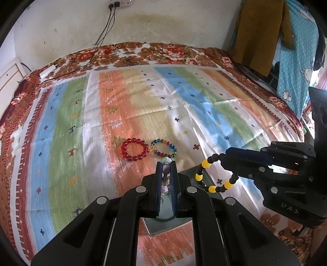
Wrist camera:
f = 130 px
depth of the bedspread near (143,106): 16.4 in
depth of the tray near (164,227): 7.7 in
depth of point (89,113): 14.4 in
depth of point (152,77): 22.6 in
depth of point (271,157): 4.0 in
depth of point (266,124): 19.1 in
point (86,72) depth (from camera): 21.6 in
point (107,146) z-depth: 11.8 in
